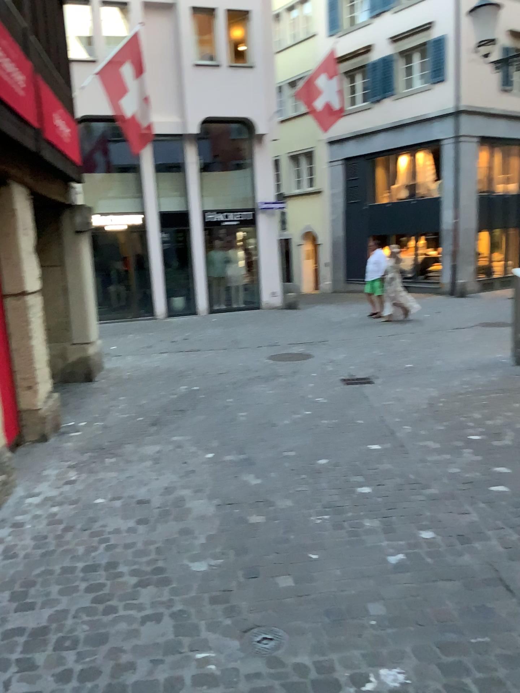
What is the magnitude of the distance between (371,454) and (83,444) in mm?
2326

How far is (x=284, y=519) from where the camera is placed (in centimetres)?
322

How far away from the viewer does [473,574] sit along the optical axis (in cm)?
261

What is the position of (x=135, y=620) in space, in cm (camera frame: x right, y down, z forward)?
(-50, 114, 233)

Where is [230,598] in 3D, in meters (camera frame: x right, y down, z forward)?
(-0.12, 1.12, 2.47)

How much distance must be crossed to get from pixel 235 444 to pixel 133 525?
1489 mm

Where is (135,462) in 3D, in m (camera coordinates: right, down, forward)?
(-0.91, 0.92, 4.24)

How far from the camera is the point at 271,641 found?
2193 millimetres

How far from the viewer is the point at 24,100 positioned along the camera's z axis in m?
4.24

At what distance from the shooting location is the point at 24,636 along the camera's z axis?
2.24 meters

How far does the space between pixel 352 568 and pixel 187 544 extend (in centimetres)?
85

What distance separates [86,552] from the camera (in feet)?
9.57

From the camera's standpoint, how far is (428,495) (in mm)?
3494

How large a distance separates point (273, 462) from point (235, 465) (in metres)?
0.27

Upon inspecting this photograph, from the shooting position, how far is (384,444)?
14.7 feet

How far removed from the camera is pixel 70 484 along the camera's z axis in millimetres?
3867

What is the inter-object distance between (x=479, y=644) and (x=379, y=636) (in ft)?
1.19
